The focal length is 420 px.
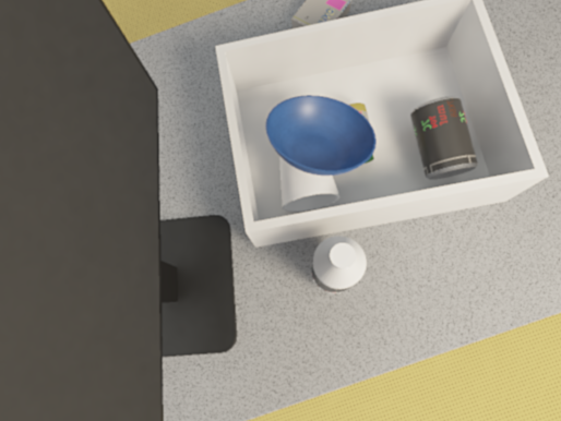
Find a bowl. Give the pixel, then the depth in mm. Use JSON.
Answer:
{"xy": [320, 134], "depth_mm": 648}

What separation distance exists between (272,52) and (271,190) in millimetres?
220

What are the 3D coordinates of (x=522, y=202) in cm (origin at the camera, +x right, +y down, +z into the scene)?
(37.6, -1.3, 68.4)

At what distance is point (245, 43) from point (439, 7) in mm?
296

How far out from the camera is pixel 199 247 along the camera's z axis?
682 mm

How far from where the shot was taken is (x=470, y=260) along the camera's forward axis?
26.21 inches

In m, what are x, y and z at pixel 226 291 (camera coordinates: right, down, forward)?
(-0.086, 0.129, 0.662)

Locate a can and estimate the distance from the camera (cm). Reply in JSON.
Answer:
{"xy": [443, 137], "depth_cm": 63.0}

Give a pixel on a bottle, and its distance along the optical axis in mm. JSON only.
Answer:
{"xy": [337, 264], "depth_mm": 503}

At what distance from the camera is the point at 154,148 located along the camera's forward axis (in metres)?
0.586

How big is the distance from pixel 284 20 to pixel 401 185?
0.381 meters

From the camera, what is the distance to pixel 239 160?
59.8 centimetres

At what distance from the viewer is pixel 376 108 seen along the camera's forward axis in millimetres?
735

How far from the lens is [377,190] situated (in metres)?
0.698

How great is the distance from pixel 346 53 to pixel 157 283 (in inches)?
18.96

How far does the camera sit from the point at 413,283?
2.169ft

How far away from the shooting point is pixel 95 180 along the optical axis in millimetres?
395

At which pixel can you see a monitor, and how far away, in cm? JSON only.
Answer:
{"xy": [56, 241], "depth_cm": 31.8}
